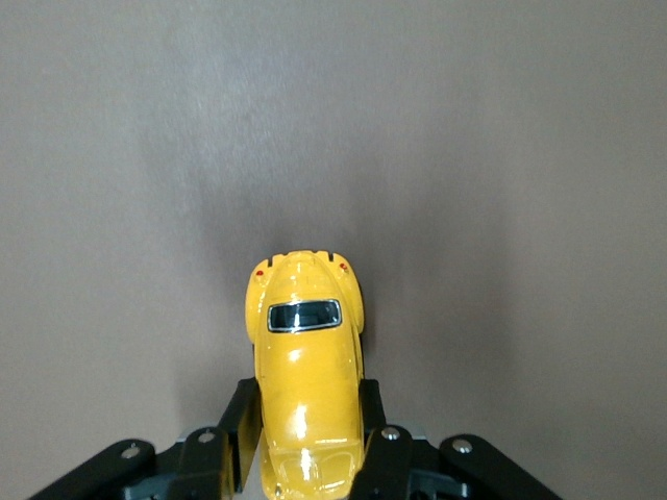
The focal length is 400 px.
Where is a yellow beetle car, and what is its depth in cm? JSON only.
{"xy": [304, 307], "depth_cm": 14.8}
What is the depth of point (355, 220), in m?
0.173
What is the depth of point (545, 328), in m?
0.184
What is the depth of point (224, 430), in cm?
12.1
